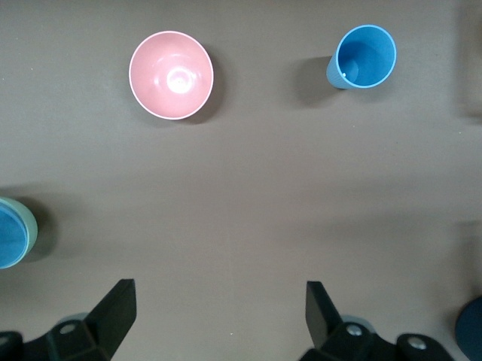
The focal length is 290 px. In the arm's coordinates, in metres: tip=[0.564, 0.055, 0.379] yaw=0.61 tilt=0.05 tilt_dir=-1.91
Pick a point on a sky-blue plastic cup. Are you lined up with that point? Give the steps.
Sky-blue plastic cup: at (364, 56)
Going straight down, the gripper lands at: (243, 184)
Error right in the image ≈ 0.196 m
Error up in the image ≈ 0.214 m
Image right, in the arm's axes = (cos(yaw), sin(yaw)) = (cos(0.61), sin(0.61)) = (0.820, 0.573)
Image up, in the arm's axes = (-sin(yaw), cos(yaw)) = (-0.573, 0.820)
Move = error right × image right + error up × image up = 0.196 × (0.820, 0.573) + 0.214 × (-0.573, 0.820) = (0.038, 0.288) m
Target = tip + move = (0.564, 0.055) + (0.038, 0.288) = (0.602, 0.343) m
Length of the move = √(0.038² + 0.288²) = 0.290 m
Lined up (within 0.02 m)? 0.290 ≥ 0.02, so no
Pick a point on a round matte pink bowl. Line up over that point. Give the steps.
Round matte pink bowl: at (172, 74)
Going straight down, the gripper lands at: (243, 184)
Error right in the image ≈ -0.121 m
Error up in the image ≈ 0.194 m
Image right, in the arm's axes = (cos(yaw), sin(yaw)) = (cos(0.61), sin(0.61)) = (0.820, 0.573)
Image up, in the arm's axes = (-sin(yaw), cos(yaw)) = (-0.573, 0.820)
Move = error right × image right + error up × image up = -0.121 × (0.820, 0.573) + 0.194 × (-0.573, 0.820) = (-0.210, 0.090) m
Target = tip + move = (0.564, 0.055) + (-0.210, 0.090) = (0.354, 0.145) m
Length of the move = √((-0.210)² + 0.090²) = 0.228 m
Already lined up (within 0.02 m)? 0.228 ≥ 0.02, so no
